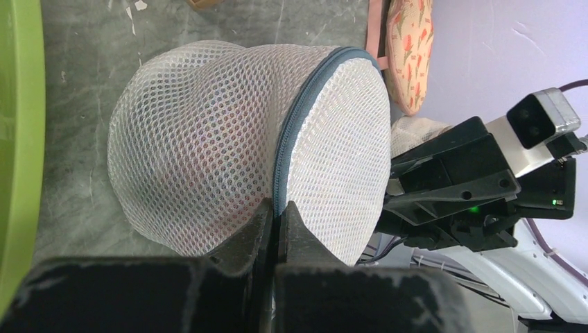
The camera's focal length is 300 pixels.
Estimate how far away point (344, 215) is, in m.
0.208
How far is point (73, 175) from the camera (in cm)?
19.0
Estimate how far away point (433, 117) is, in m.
0.710
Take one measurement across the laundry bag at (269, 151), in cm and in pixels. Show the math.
Physical span ≈ 20.1 cm
Edges: (108, 142), (389, 158)
Span in the image = √((389 − 108)² + (158 − 142)²) = 281 px
